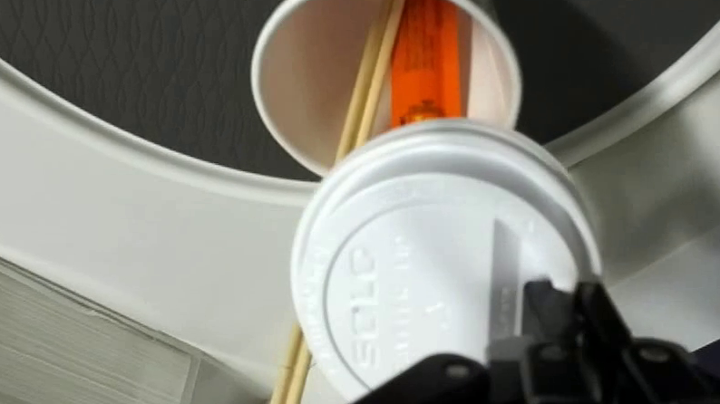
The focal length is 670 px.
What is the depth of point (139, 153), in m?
0.372
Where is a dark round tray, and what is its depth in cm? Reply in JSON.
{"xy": [121, 11], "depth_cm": 31.5}
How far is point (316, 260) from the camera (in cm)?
17.1
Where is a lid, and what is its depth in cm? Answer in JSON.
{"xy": [442, 219], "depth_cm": 16.3}
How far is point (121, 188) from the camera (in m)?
0.428
